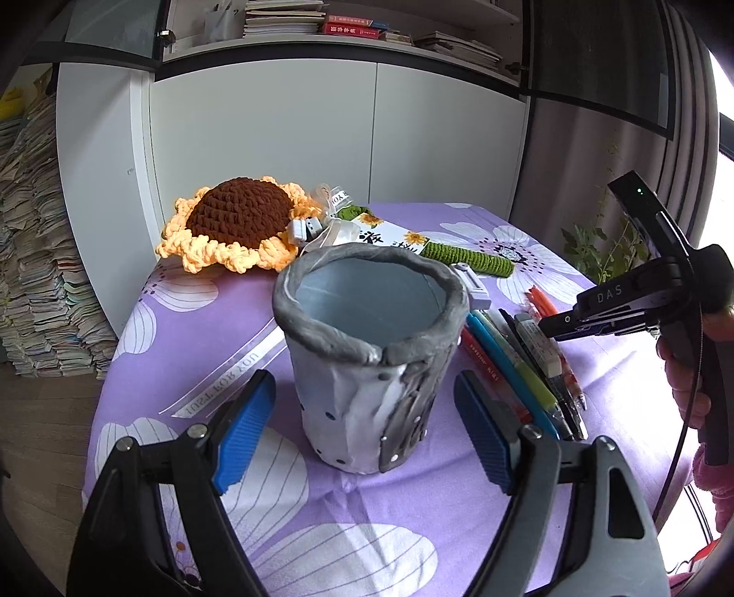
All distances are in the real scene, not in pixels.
[request] Length of the straight line joining point <446, 228> and point <316, 422>?
[reply] ~37.4 cm
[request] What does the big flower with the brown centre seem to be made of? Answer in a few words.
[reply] Crocheted yarn
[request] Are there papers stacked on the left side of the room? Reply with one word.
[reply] Yes
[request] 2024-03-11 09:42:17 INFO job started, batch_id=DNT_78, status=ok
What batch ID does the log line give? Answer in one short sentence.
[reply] The batch ID is DNT_78.
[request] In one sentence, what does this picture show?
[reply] A gripper with blue pads reaches toward a grey and white cup on a table, with a crocheted flower and a bunch of pens nearby.
[request] How far does the camera sit from the purple flowered cloth located at <207, 331>?
[reply] ~20.7 cm
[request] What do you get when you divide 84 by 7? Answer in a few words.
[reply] It is 12
